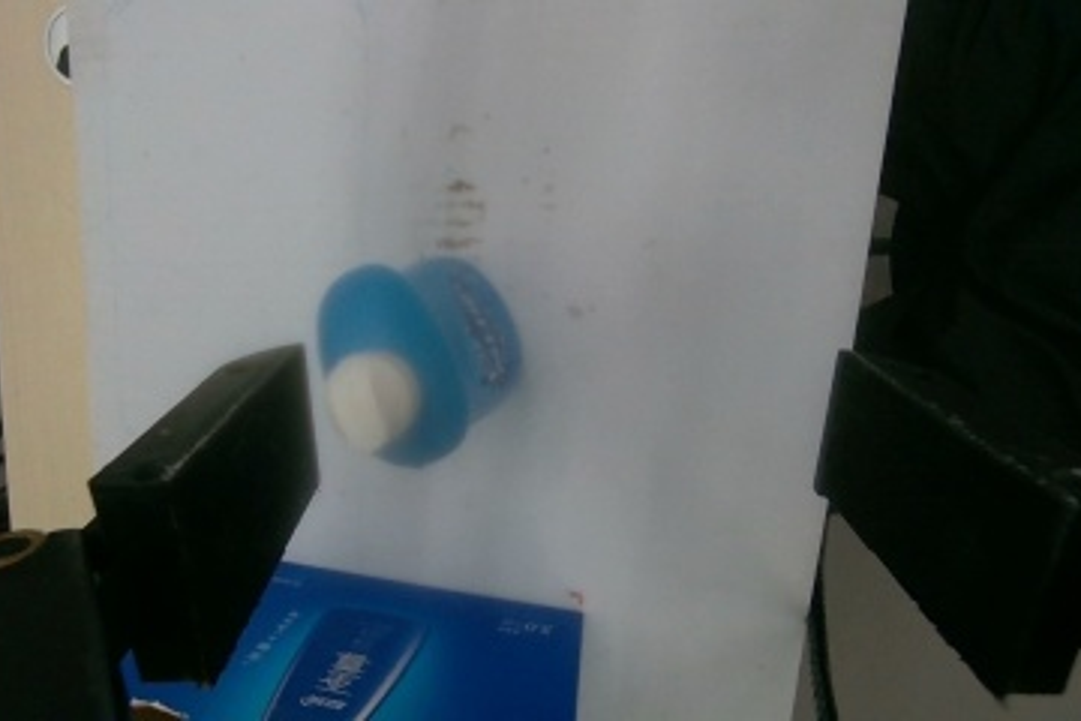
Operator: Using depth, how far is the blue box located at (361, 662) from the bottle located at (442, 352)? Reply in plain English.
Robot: Measured point to point, the blue box and the bottle are 21 cm apart.
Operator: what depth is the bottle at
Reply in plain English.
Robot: The range from the camera to the bottle is 25 cm.
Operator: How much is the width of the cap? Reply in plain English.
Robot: For the cap, the width is 3 cm.
